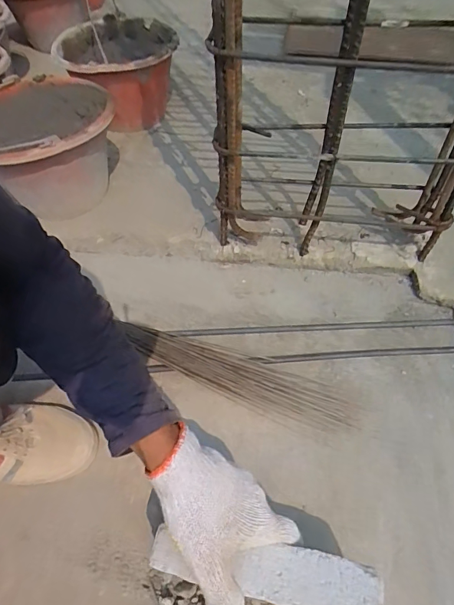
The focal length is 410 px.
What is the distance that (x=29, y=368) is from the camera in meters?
0.553

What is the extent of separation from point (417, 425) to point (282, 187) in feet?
1.537

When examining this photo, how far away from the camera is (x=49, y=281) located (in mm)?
330

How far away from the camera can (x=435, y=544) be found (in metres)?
0.440

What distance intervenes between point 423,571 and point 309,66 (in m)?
0.993

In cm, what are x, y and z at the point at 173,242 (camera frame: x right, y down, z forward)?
(-9.2, -10.4, 70.2)

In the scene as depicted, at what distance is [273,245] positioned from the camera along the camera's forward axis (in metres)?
0.690

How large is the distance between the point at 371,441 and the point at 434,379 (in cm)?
13.2

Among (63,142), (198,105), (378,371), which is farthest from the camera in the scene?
(198,105)

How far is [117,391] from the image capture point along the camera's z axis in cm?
33.6

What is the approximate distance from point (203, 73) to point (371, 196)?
2.208ft

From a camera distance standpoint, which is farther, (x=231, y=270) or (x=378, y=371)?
(x=231, y=270)

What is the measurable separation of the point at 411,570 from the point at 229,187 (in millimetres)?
517

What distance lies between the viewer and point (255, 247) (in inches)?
26.94

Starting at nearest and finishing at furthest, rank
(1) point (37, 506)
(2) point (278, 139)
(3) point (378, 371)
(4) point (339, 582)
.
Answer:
(4) point (339, 582)
(1) point (37, 506)
(3) point (378, 371)
(2) point (278, 139)

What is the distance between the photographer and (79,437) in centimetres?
48.9

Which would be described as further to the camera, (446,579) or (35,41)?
(35,41)

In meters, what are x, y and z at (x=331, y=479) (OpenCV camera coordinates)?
(0.124, 0.210, 0.486)

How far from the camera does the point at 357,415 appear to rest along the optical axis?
52.3 cm

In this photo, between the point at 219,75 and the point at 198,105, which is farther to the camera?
the point at 198,105

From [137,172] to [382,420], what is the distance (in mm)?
653

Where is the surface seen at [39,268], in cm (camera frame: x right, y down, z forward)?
(-14.8, -2.7, 32.4)

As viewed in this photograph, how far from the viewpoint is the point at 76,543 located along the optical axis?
44.6 cm
